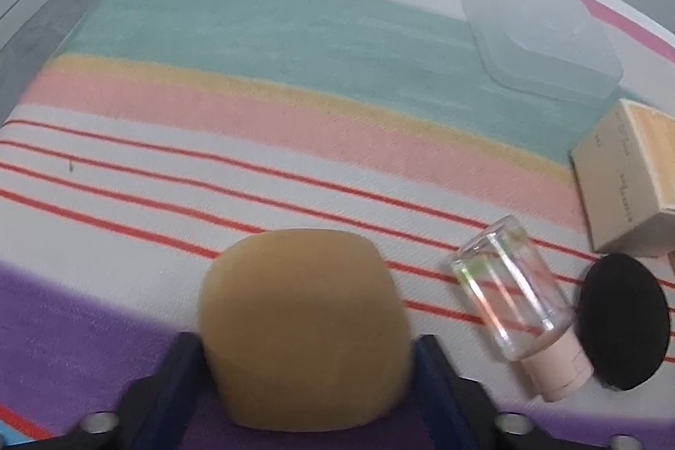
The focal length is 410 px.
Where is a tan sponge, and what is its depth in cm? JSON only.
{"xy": [304, 328], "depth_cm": 11.0}
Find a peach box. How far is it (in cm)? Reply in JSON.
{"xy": [642, 184], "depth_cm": 11.4}
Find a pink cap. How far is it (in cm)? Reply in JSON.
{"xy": [558, 367], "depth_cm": 10.5}
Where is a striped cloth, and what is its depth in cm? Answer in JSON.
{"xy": [241, 67], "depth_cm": 17.0}
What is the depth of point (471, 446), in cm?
7.1
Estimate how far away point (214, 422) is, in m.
0.12
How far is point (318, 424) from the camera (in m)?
0.11
